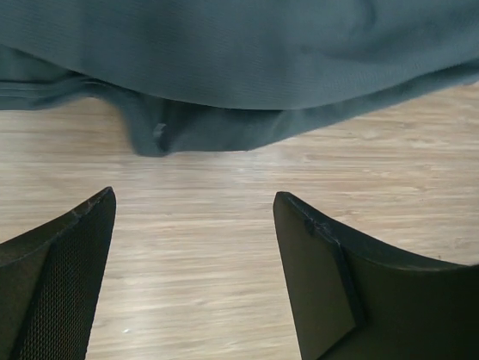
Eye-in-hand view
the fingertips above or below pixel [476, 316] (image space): Above.
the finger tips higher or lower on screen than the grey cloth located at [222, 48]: Lower.
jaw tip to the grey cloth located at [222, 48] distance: 7.1 cm.
